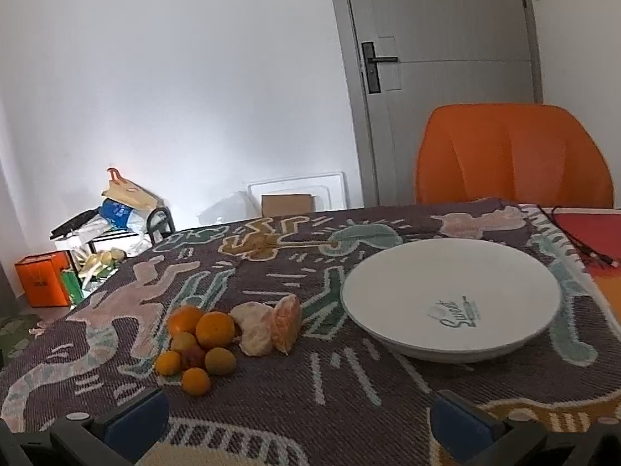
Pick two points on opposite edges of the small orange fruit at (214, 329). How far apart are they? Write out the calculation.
Physical size ≈ 4.0 cm
Opposite edges: (195, 332), (235, 327)
Size in pixels = √((235 − 195)² + (332 − 327)²) = 40 px
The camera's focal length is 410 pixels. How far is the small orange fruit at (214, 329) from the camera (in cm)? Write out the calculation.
Depth = focal length × physical size / size in pixels = 410 × 4.0 / 40 = 41.0 cm
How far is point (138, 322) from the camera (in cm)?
47.1
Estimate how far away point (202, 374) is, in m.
0.342
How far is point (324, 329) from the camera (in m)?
0.400
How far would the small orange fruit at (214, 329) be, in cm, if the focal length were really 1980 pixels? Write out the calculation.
Depth = focal length × physical size / size in pixels = 1980 × 4.0 / 40 = 198.0 cm
